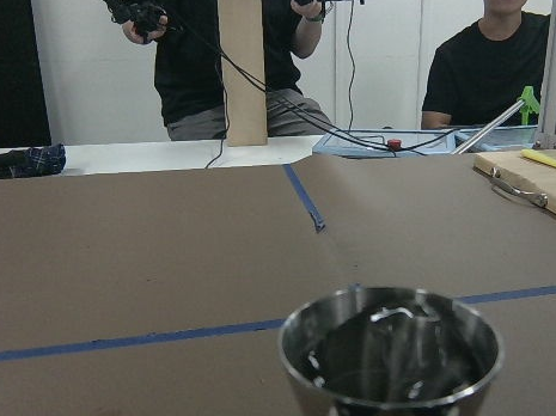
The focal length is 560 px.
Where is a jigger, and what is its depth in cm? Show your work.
Pixel: (391, 367)
Edge pixels: (293, 389), (486, 389)
Apparent span = 486 - 293 = 193 px
Real span ≈ 4.0 cm
Distance from the camera = focal length × real span / apparent span = 560 × 4.0 / 193 = 11.6 cm
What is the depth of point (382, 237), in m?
0.49
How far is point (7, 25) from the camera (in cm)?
208.7
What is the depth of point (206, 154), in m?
1.23
